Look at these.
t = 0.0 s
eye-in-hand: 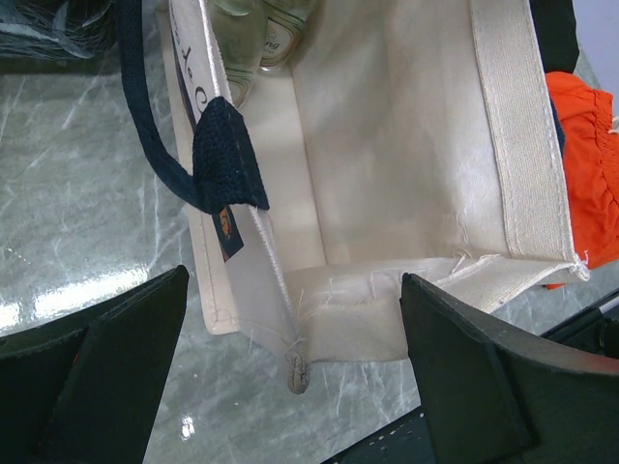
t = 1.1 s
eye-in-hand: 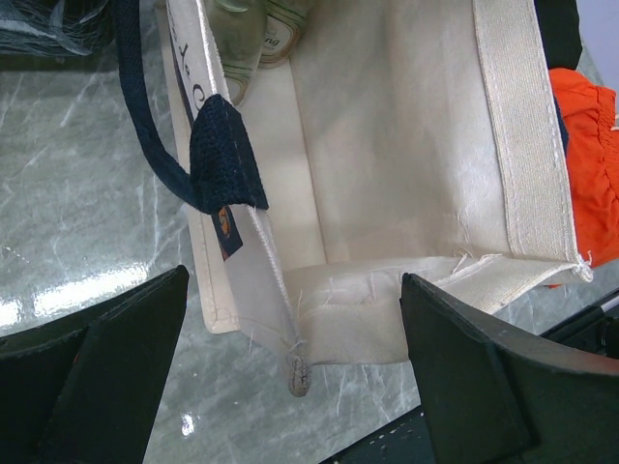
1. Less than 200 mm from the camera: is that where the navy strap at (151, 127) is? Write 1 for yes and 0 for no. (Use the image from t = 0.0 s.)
0
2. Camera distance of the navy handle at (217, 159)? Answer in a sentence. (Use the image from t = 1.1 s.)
The navy handle at (217, 159) sits 121 mm from the camera.
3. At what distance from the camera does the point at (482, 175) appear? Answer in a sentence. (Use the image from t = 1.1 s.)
The camera sees the point at (482, 175) at a depth of 199 mm.
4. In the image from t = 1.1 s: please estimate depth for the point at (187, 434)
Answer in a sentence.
Along the camera's viewing axis, the point at (187, 434) is 317 mm out.
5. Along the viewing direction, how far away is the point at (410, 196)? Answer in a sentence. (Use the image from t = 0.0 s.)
The distance from the camera to the point at (410, 196) is 260 mm.
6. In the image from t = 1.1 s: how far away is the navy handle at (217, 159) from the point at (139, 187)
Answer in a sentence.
The direct distance between the point at (139, 187) and the navy handle at (217, 159) works out to 260 mm.
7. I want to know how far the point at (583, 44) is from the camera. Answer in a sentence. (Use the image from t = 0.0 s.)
The point at (583, 44) has a depth from the camera of 666 mm.
